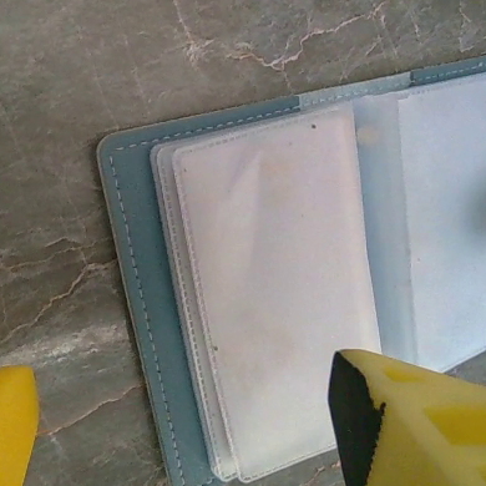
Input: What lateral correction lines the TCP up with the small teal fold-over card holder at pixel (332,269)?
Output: Estimate: 4.2cm right.
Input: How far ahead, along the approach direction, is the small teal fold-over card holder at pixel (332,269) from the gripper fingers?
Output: Estimated 4.6cm.
